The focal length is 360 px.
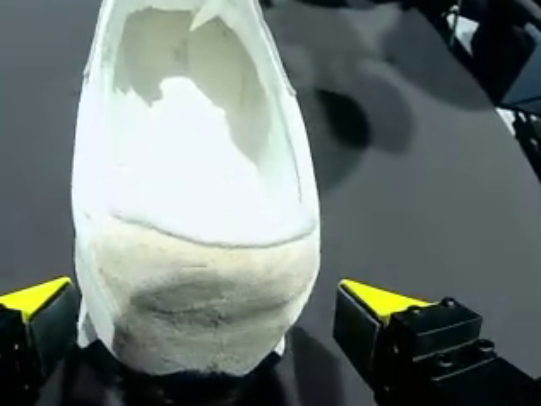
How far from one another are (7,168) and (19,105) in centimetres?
5.7

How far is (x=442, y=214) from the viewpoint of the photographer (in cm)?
23.8

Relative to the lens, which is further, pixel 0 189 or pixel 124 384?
pixel 0 189

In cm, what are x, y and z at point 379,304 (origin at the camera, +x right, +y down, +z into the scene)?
(3.0, 2.8, 9.3)

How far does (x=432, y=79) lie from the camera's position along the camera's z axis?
34.2 centimetres

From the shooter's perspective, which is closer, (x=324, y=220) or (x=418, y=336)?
(x=418, y=336)

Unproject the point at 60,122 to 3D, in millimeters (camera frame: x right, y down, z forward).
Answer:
(-135, -50, 202)

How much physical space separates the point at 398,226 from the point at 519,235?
0.423 feet

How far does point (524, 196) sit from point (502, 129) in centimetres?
9.1

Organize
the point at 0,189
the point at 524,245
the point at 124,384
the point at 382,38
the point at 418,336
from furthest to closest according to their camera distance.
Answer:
the point at 382,38, the point at 524,245, the point at 0,189, the point at 124,384, the point at 418,336

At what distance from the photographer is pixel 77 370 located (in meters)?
0.134

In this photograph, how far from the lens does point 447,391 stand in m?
0.057

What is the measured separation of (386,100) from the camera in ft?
0.969

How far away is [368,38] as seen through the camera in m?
0.356

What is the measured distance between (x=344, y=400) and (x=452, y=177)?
188mm

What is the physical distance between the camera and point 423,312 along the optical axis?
0.079 meters

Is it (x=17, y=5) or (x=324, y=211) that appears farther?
(x=17, y=5)

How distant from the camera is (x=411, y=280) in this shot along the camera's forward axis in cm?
20.4

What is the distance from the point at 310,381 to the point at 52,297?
12.5 cm

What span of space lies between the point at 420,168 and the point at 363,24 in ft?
0.701

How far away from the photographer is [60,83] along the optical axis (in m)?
0.219

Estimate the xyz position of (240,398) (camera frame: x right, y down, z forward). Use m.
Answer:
(-0.011, 0.090, 0.148)

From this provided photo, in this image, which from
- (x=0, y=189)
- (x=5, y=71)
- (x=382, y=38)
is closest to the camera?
(x=0, y=189)
